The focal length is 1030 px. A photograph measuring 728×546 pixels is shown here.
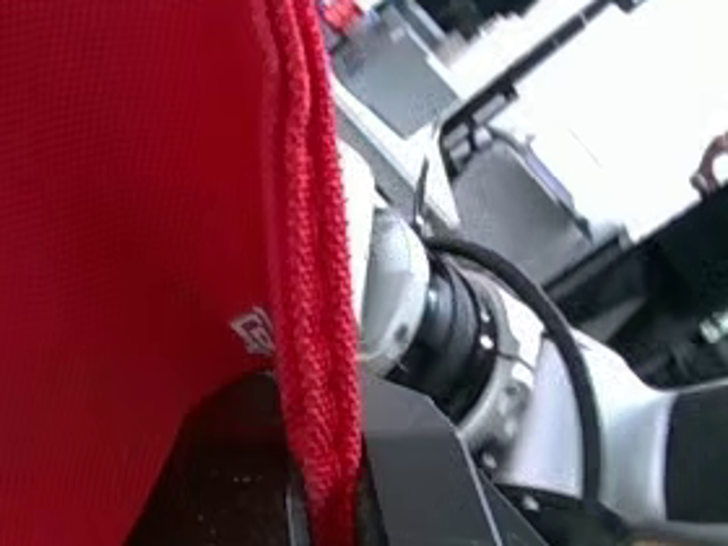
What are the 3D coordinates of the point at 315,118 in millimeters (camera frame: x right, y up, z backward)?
(-4, 11, -76)

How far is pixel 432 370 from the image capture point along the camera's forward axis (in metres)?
0.304

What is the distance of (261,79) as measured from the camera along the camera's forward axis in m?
0.076

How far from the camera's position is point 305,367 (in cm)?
7.3

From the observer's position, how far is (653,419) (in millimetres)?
350

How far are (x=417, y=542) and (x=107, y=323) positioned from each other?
1.80 inches

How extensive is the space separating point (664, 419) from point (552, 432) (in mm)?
43

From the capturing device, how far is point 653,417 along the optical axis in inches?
13.82

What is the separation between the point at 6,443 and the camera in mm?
104

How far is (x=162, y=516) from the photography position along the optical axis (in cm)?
6.7

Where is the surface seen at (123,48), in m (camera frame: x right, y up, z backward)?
(-0.021, 0.020, -0.088)

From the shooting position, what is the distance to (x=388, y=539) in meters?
0.067

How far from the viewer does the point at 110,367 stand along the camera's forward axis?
3.99 inches

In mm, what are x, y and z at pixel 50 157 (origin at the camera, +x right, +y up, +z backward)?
(-30, 11, -96)
